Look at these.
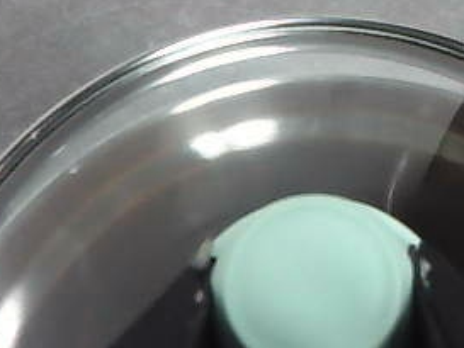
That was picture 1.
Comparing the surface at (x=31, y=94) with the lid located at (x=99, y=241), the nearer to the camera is the lid located at (x=99, y=241).
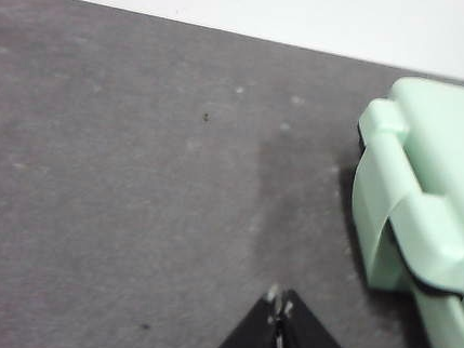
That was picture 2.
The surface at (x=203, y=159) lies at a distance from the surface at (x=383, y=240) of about 18.2 cm.
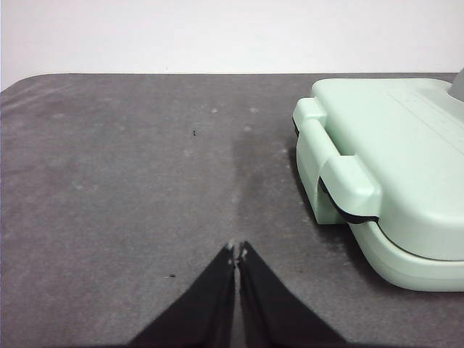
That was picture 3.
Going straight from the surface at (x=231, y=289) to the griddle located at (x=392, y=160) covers 18.2 cm.
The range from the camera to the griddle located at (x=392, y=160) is 23.8 cm.
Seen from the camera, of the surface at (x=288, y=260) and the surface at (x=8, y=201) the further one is the surface at (x=8, y=201).
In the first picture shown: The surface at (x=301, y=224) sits 11.5 cm from the camera.
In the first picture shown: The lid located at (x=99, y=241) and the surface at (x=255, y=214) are 6.8 cm apart.
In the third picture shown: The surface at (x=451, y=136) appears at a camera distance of 26.4 cm.
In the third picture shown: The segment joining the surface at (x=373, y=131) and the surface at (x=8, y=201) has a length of 36.2 cm.
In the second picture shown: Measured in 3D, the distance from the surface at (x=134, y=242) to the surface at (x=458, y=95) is 26.7 cm.
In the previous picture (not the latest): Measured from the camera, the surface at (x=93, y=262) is 29.9 cm away.
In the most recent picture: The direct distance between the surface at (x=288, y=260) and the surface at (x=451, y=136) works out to 16.5 cm.
